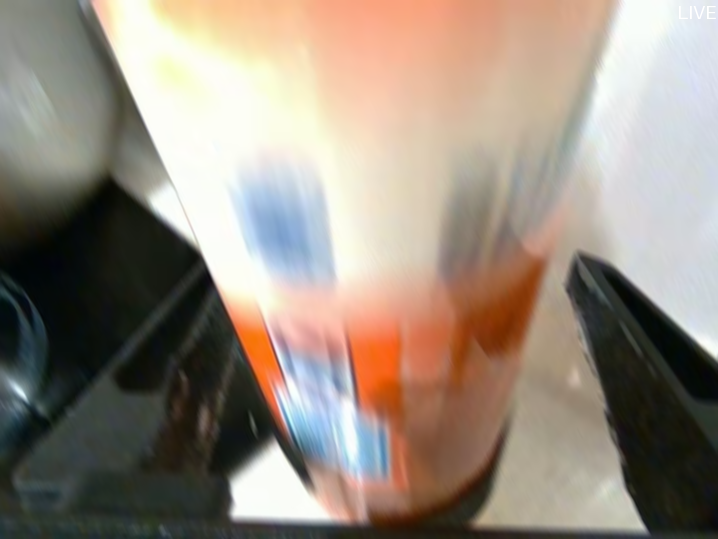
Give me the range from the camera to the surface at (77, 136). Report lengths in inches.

I'd say 10.5 inches.

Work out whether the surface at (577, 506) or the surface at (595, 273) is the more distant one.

That would be the surface at (577, 506).

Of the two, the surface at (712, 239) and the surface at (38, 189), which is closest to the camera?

That would be the surface at (712, 239).

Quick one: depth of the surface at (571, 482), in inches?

Somewhere near 6.7 inches.

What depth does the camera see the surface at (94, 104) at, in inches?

10.7 inches from the camera.

